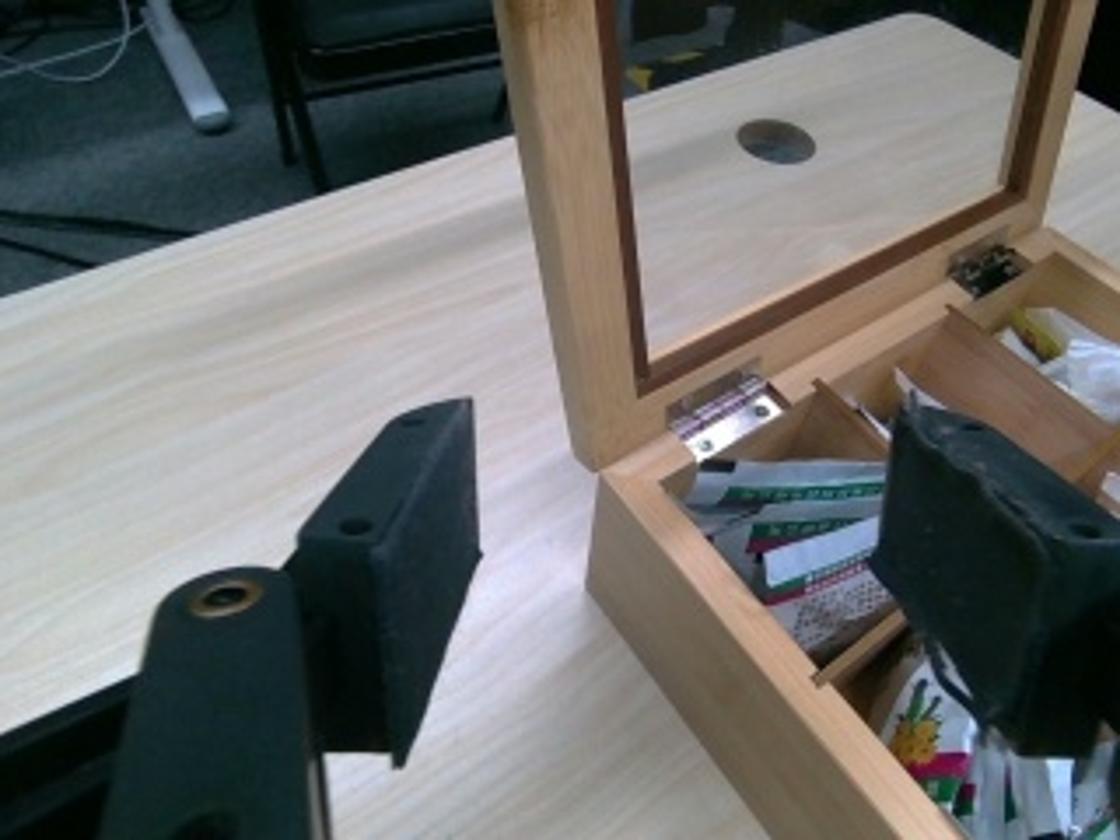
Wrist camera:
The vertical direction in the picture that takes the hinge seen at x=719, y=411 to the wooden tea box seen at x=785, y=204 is up.
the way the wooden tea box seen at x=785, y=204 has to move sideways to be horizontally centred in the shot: left.
